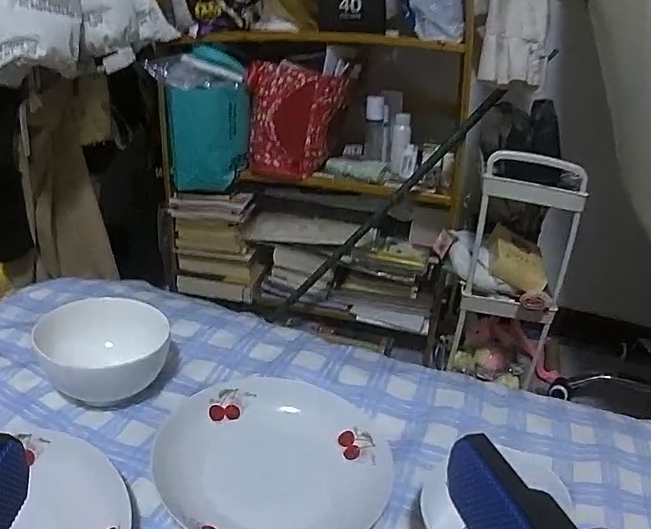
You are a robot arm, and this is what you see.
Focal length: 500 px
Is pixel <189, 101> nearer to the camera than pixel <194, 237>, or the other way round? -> pixel <189, 101>
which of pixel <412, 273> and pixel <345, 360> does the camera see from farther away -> pixel <412, 273>
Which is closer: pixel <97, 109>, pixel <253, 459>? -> pixel <253, 459>
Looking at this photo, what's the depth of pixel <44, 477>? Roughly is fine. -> 33cm
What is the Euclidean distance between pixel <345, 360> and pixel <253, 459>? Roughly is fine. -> 18cm
